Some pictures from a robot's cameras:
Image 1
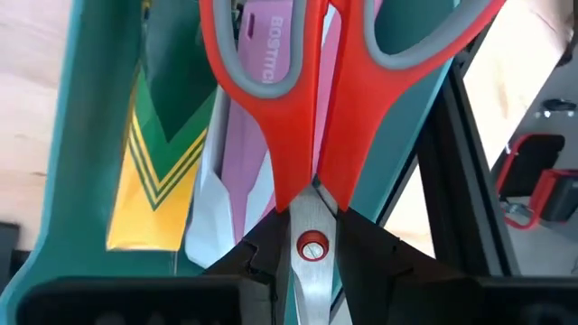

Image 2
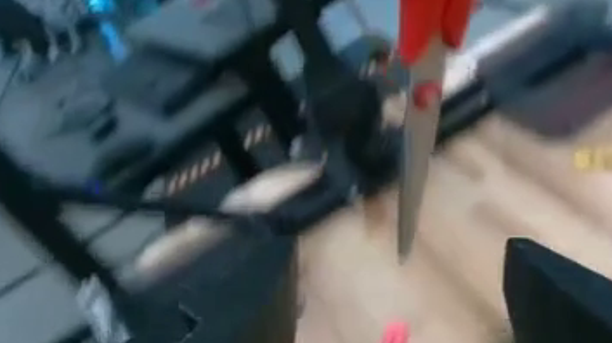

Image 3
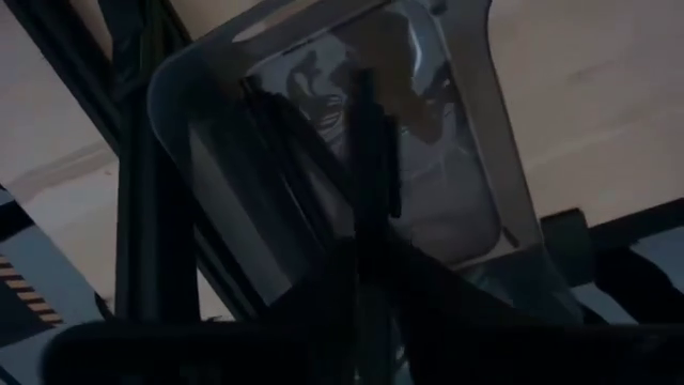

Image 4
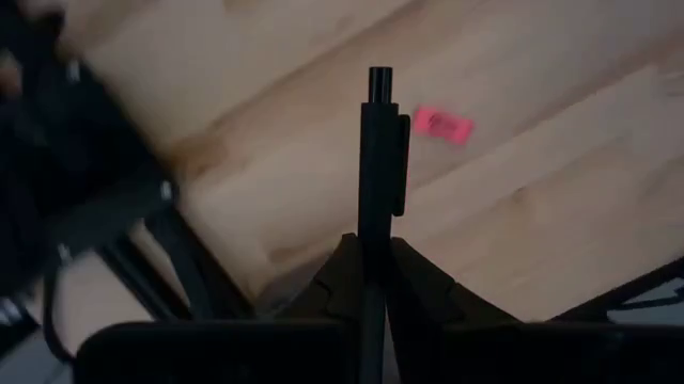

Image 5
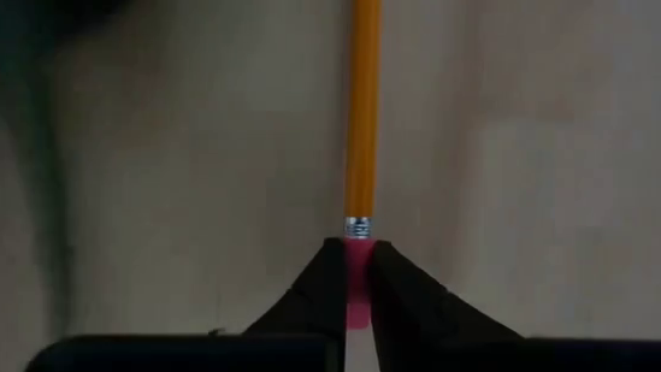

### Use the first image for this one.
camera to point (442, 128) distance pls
125 mm

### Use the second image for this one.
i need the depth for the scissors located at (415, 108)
206 mm

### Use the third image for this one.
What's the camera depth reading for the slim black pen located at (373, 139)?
87 mm

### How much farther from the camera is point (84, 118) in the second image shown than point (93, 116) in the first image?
1141 mm

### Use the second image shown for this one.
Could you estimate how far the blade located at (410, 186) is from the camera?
236 mm

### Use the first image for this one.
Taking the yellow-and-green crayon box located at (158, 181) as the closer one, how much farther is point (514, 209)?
1470 mm

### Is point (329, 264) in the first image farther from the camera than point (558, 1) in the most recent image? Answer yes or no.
no

